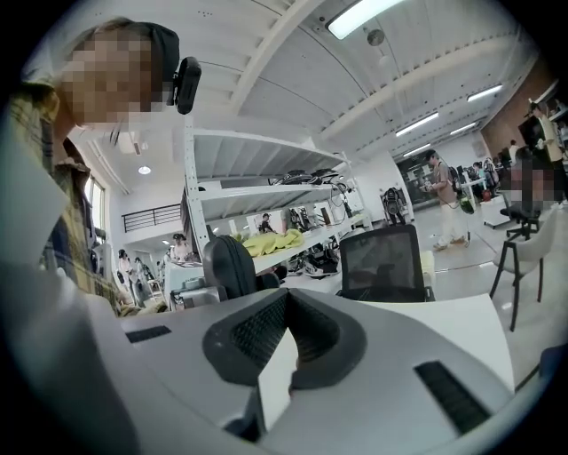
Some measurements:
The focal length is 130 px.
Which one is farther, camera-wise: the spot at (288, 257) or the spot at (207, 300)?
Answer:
spot at (288, 257)
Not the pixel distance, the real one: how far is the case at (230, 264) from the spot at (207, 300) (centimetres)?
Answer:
4.2
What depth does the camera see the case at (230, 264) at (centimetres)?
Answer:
12.8
